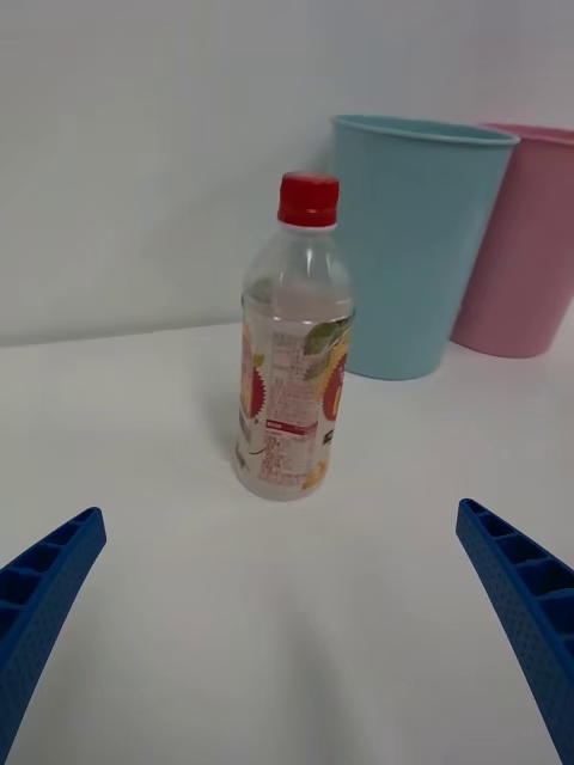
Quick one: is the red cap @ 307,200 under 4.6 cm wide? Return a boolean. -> true
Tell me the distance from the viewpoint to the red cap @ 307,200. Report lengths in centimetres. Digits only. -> 23.7
